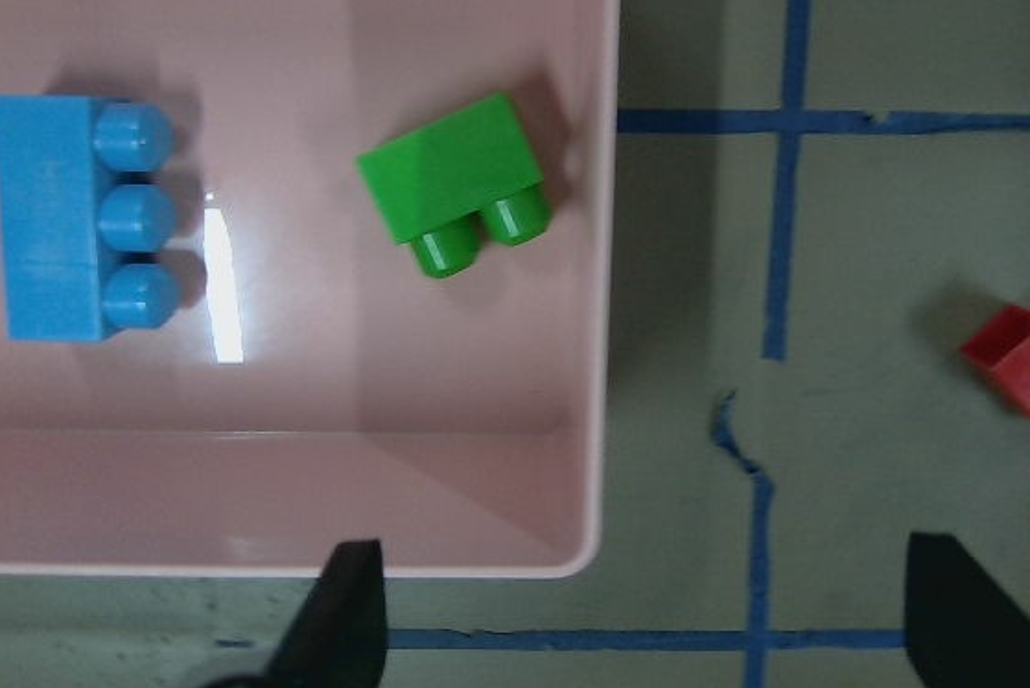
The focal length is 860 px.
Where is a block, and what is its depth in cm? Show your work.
Location: (83, 218)
Endpoints: (80, 97), (89, 340)
Size in pixels = sqrt((89 - 80)**2 + (340 - 97)**2) = 243 px
Real size ~ 9.3 cm
Distance from the camera = focal length * real size / size in pixels = 860 * 9.3 / 243 = 32.9 cm
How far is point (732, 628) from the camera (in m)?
0.397
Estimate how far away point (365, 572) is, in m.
0.135
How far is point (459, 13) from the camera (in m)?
0.349
